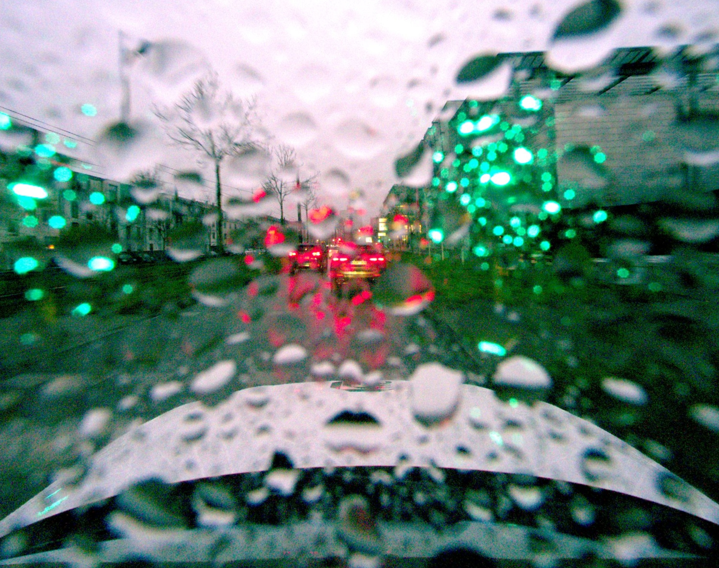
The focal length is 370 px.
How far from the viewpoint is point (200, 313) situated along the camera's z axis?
27.8 feet

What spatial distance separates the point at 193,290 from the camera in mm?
11760

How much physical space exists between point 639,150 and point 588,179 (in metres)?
5.27

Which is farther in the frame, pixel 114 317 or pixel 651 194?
pixel 651 194

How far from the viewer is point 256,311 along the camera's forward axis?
881cm

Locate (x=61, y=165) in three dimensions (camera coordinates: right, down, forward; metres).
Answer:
(-5.11, -2.01, 6.19)

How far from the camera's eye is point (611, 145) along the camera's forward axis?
33332 millimetres

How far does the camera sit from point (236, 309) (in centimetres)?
900

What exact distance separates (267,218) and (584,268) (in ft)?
205

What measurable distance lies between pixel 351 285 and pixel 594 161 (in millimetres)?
32850

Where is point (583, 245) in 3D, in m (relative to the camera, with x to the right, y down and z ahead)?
(13.96, -2.44, 23.40)

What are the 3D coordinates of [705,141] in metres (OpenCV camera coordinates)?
(31.94, -13.02, 33.54)

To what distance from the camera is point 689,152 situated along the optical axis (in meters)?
33.4

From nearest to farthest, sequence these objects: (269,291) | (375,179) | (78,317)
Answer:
(78,317) < (269,291) < (375,179)

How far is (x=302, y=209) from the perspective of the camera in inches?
1630

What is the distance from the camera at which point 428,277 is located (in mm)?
15062

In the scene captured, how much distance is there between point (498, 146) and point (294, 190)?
79.2 ft

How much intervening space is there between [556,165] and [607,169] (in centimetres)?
438

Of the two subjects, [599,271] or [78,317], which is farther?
[599,271]

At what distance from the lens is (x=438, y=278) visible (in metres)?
14.6

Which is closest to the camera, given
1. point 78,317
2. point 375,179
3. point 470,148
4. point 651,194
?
point 470,148

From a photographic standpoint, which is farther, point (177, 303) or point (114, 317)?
point (177, 303)

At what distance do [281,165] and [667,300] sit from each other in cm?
2445
